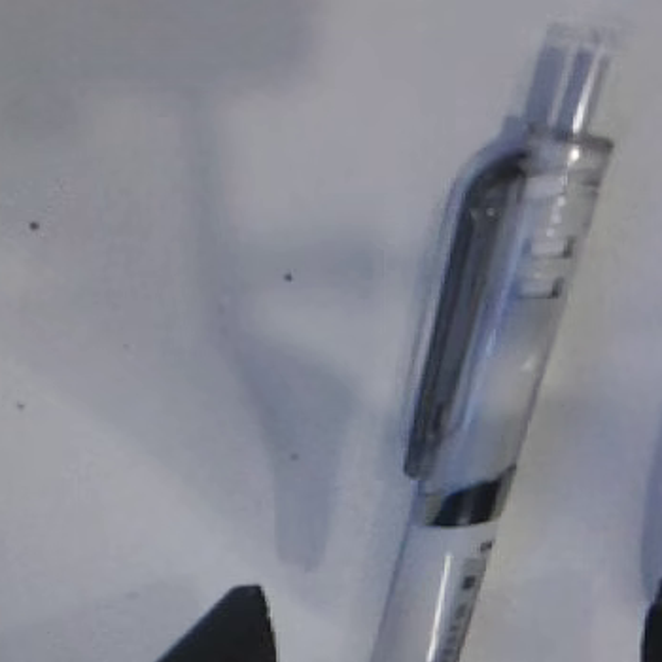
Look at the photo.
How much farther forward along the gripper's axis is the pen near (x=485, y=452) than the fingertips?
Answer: 0.6 cm
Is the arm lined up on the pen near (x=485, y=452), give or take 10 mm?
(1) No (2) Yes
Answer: 1
